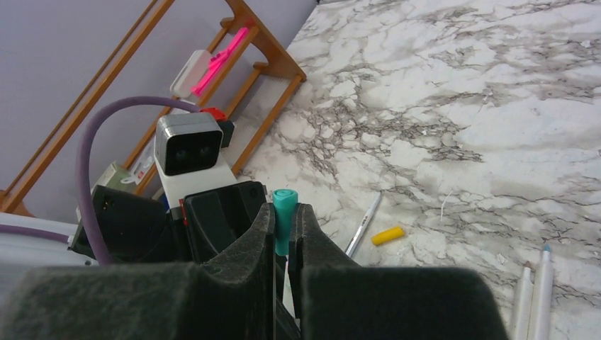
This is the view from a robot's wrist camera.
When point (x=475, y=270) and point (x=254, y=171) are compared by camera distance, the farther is point (x=254, y=171).
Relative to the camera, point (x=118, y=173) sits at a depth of 54.8 cm.
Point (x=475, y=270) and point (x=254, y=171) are 42.3 cm apart.
